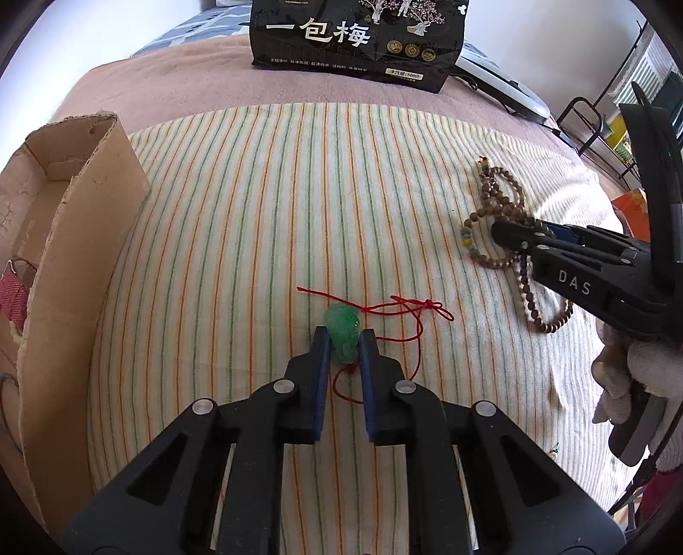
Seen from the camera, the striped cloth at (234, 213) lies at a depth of 5.5 inches.
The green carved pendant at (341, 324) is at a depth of 4.6 inches.
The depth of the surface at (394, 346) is 4.9 inches.
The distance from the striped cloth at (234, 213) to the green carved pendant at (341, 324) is 3.4 inches.
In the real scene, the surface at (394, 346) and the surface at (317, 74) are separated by 10.9 inches, point to point.
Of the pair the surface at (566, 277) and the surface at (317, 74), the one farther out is the surface at (317, 74).
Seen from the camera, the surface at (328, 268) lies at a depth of 5.4 inches.
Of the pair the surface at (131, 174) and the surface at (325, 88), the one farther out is the surface at (325, 88).
